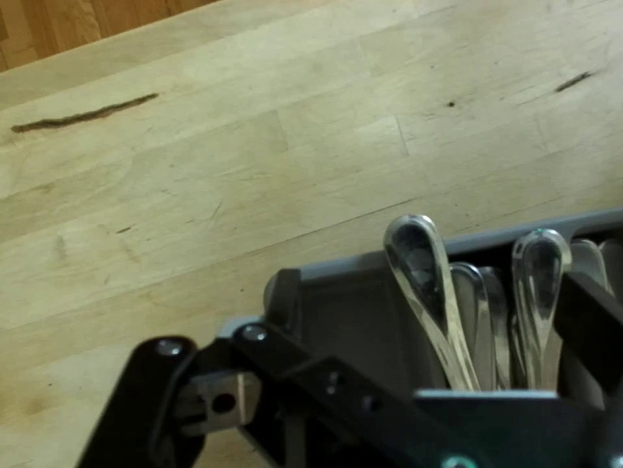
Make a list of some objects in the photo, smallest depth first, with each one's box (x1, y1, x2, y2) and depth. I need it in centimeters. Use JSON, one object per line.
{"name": "silver metal spoon", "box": [384, 215, 480, 391], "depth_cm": 20.5}
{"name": "silver metal spoon", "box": [450, 262, 497, 391], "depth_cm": 20.7}
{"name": "silver metal spoon", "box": [512, 229, 572, 391], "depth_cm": 20.9}
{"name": "silver metal spoon", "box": [479, 267, 511, 390], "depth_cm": 21.1}
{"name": "silver metal spoon", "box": [508, 311, 526, 389], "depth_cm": 21.3}

